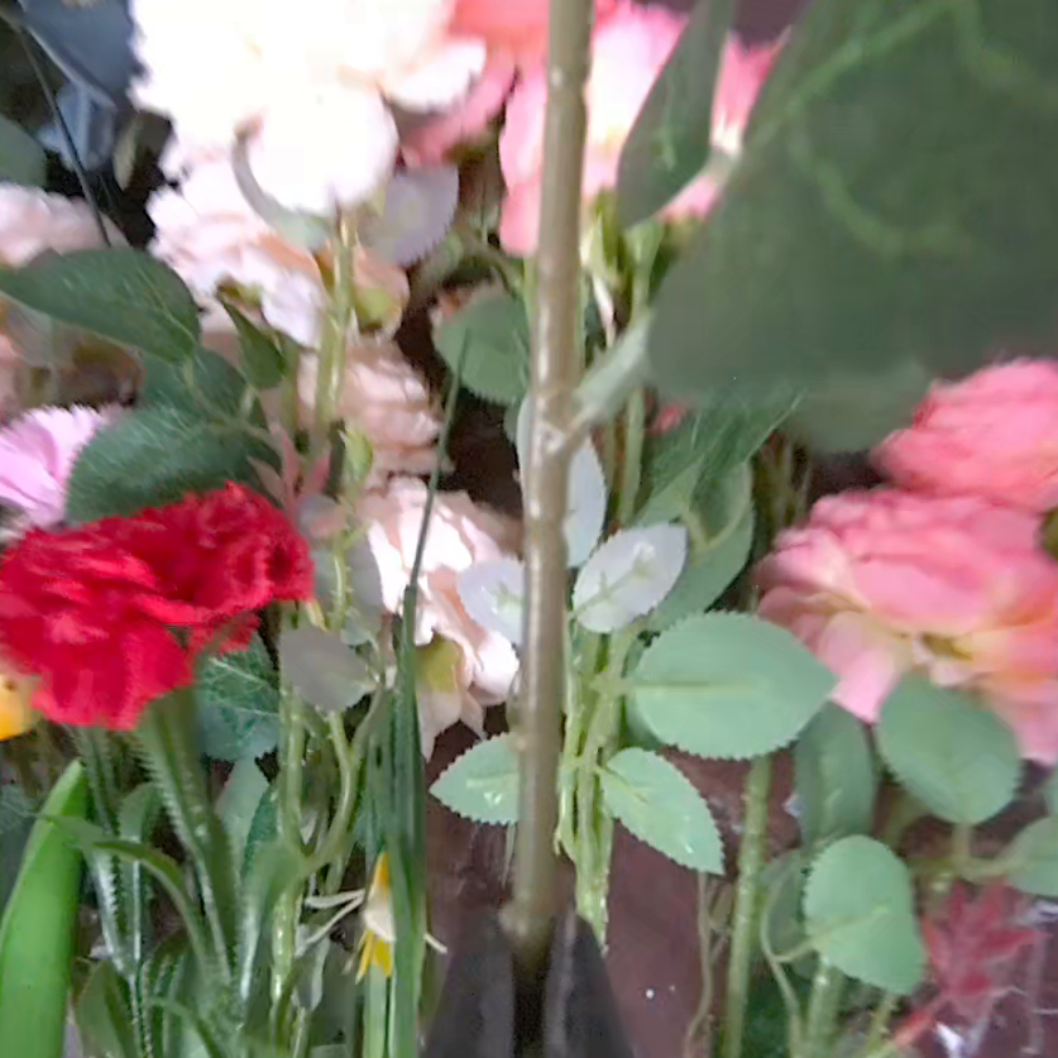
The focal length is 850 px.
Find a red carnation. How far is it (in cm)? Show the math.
Position in the image: (105, 608)
Opposite edges: (94, 523), (196, 662)
Size in pixels = sqrt((196 - 94)^2 + (662 - 523)^2) = 172 px
Physical size: about 3.6 cm
Depth = focal length * physical size / size in pixels = 850 * 3.6 / 172 = 17.8 cm
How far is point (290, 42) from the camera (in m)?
0.169
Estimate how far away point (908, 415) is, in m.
0.228
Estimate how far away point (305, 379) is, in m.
0.240
